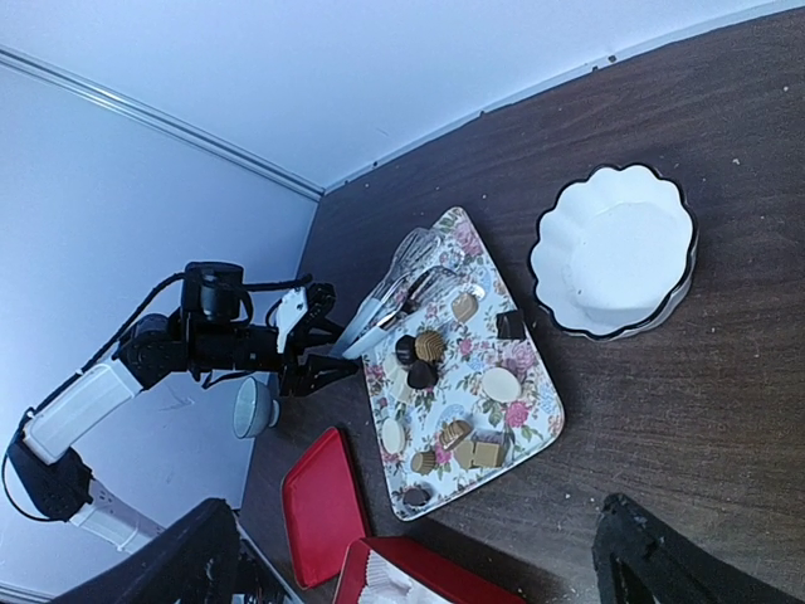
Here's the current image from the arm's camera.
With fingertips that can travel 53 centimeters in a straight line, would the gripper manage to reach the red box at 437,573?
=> Yes
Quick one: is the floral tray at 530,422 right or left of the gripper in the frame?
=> right
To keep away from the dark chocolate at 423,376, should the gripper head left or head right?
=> left
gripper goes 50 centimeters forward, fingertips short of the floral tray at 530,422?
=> No
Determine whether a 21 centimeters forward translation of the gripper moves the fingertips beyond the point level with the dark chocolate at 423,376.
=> No
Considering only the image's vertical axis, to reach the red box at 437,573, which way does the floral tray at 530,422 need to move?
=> down
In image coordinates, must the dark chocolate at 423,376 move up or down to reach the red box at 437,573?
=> down
